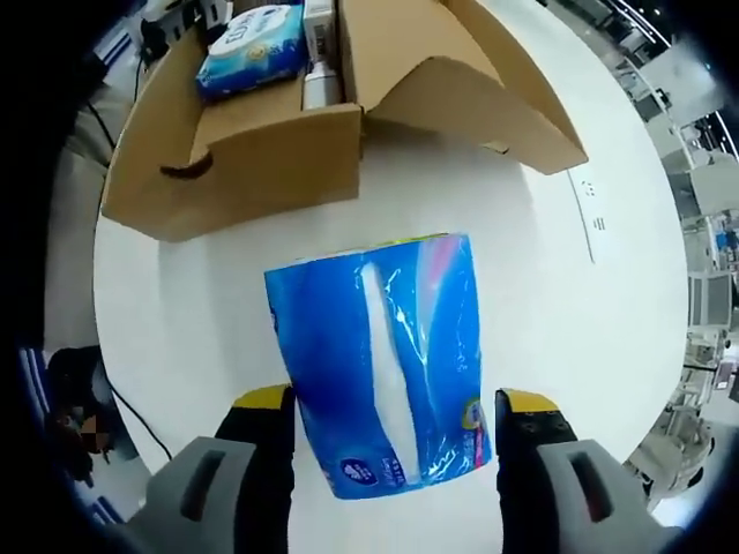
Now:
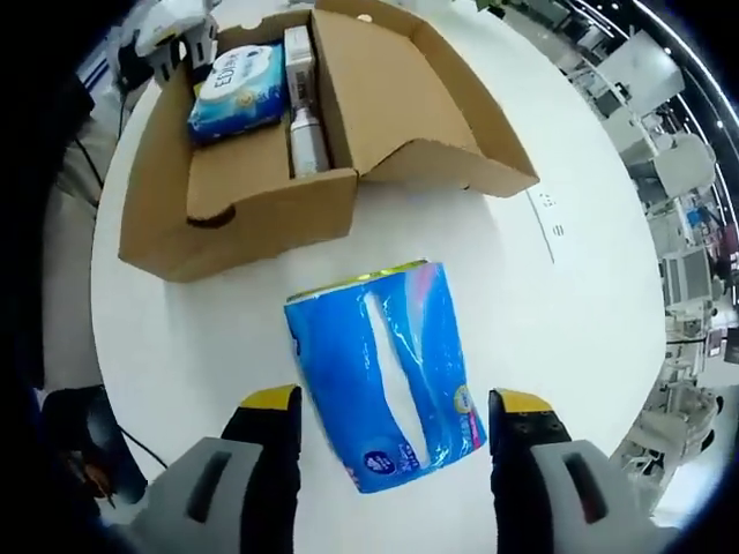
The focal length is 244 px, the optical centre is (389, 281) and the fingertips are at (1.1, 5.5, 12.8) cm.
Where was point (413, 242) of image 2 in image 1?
[438, 214]
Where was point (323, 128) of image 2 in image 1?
[341, 80]
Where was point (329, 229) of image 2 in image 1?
[333, 185]
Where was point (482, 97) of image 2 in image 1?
[515, 51]
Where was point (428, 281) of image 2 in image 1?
[448, 258]
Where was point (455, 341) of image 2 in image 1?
[474, 338]
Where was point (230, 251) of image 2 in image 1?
[219, 207]
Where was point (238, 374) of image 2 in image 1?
[225, 346]
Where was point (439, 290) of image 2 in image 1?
[460, 271]
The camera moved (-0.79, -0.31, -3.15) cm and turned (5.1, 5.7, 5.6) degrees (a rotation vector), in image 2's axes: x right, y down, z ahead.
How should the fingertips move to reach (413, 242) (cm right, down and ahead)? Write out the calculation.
In image 1: (438, 214)
Lens distortion: small
With the camera's turn undone = (438, 214) rotated by (-5.1, -5.7, -5.6) degrees = (407, 234)
Parallax in y = 234 − 242 = -8 px, too small to triangulate
Depth by eye ≈ 20.7 cm
Right of the camera = (x − centre x) × depth ÷ focal length = (413 − 389) × 20.7 ÷ 244 = 2.0 cm
Down from the camera = (y − centre y) × depth ÷ focal length = (242 − 281) × 20.7 ÷ 244 = -3.3 cm
Offset = (right, down, depth) − fingertips = (2.0, -3.3, 20.7) − (1.1, 5.5, 12.8) = (0.9, -8.8, 7.9) cm
Between the fingers? no
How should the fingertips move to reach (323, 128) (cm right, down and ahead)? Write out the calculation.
In image 1: (341, 80)
Lens distortion: too large to triangulate
Depth by eye ≈ 17.0 cm
Right of the camera ≈ -5.5 cm
Down from the camera ≈ -12.9 cm
Offset = (right, down, depth) − fingertips = (-5.5, -12.9, 17.0) − (1.1, 5.5, 12.8) = (-6.6, -18.4, 4.2) cm
Between the fingers? no
